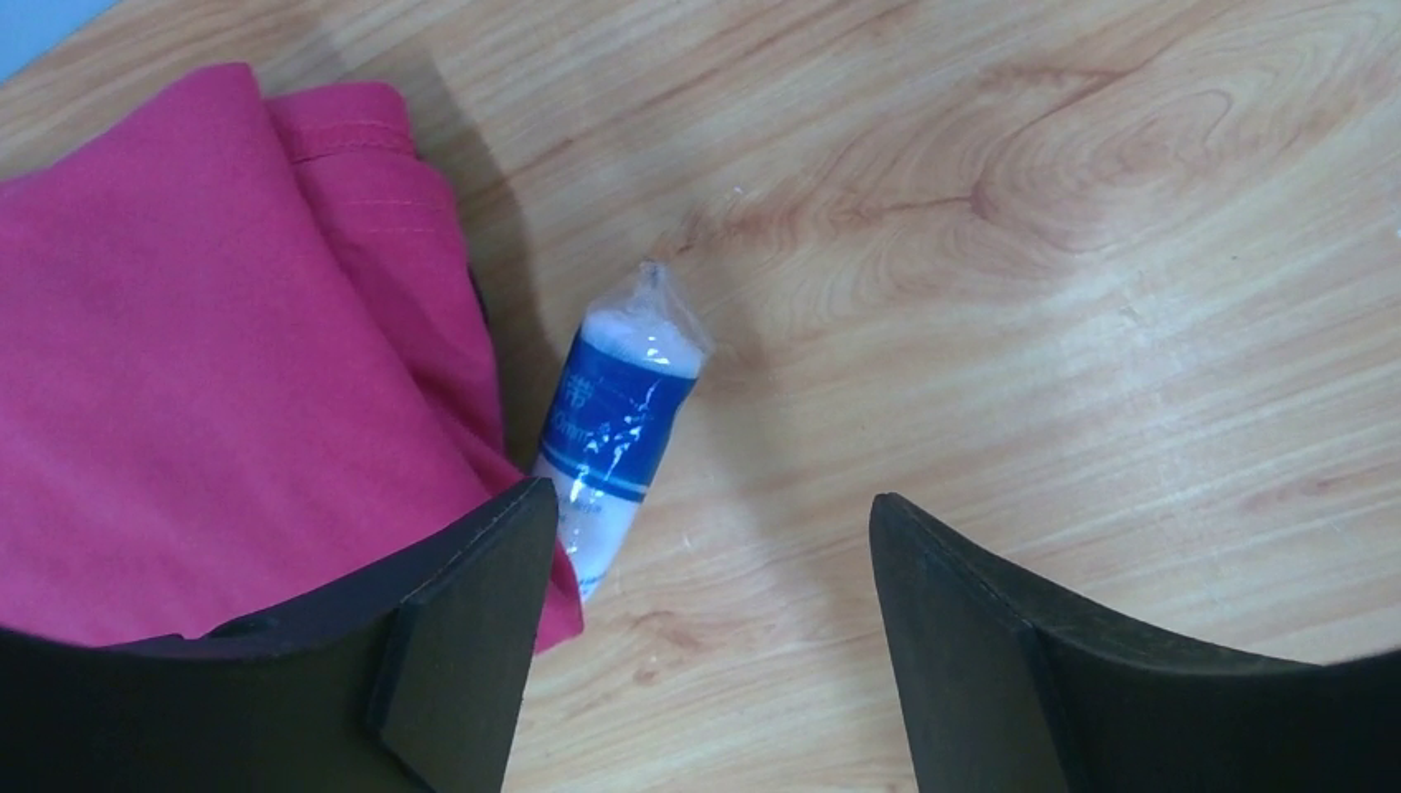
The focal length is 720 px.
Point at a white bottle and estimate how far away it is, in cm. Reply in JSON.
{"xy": [640, 351], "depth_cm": 17.4}
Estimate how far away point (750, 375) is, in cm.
20.5
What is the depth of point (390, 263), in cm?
16.6
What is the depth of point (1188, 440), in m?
0.192
